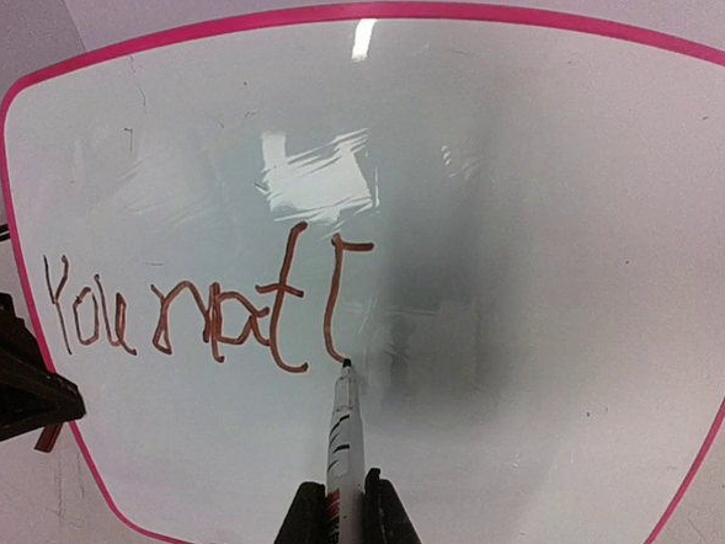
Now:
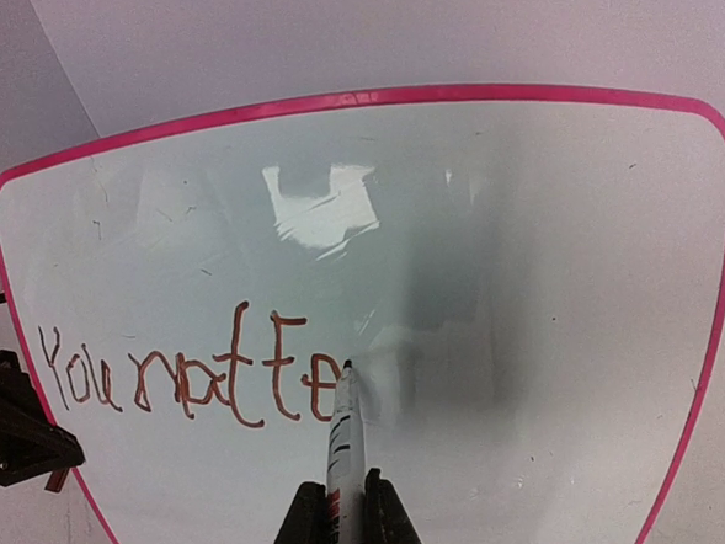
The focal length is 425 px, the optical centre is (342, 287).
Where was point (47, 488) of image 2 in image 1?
[37, 446]
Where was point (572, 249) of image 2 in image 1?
[650, 192]
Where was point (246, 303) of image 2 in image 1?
[304, 224]
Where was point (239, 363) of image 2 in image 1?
[287, 295]
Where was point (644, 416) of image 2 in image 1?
[695, 376]
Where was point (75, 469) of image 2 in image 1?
[73, 423]
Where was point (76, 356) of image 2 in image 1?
[87, 289]
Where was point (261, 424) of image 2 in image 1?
[304, 368]
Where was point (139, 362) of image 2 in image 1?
[164, 295]
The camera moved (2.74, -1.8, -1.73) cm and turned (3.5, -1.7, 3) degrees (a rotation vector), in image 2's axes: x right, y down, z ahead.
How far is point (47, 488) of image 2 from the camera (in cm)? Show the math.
Match in image 1: (37, 446)
Lens distortion: too large to triangulate
Estimated depth ≈ 31.3 cm
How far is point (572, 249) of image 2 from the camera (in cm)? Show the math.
Match in image 1: (650, 192)
Lens distortion: too large to triangulate
Estimated depth ≈ 13.4 cm
